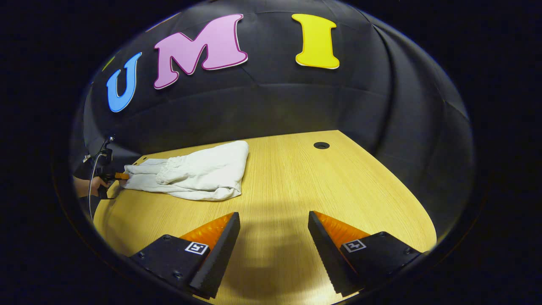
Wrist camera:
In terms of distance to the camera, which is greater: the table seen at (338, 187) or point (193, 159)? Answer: point (193, 159)
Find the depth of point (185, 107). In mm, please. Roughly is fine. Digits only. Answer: 405
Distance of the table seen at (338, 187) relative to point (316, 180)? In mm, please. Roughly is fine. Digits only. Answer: 53
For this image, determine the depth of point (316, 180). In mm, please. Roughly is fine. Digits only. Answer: 285
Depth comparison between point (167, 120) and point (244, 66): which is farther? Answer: point (167, 120)
